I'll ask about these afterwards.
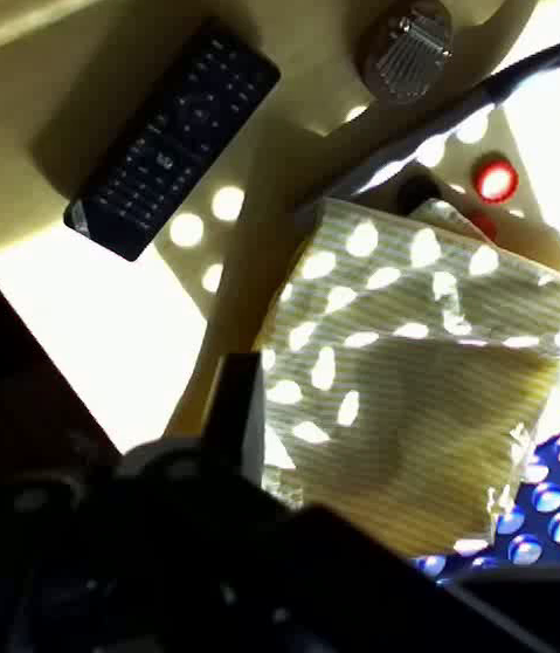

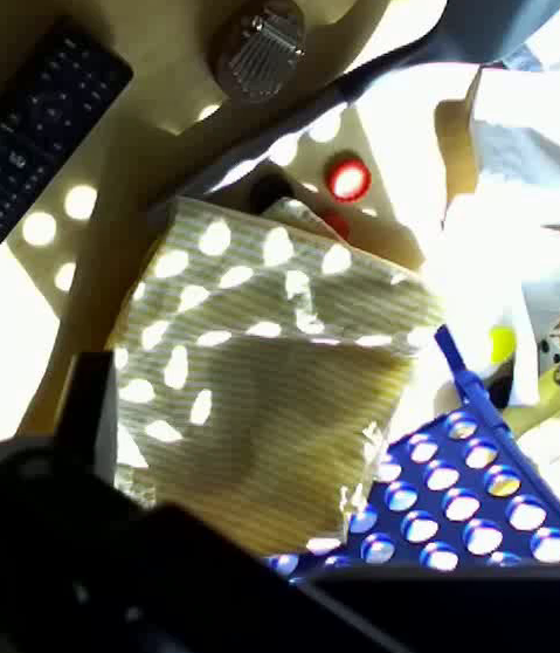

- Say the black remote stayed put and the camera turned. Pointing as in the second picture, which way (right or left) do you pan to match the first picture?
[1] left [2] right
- [1]
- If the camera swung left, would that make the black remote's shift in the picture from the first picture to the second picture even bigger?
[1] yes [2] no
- [2]
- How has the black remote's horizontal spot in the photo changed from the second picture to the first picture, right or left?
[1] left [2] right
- [2]
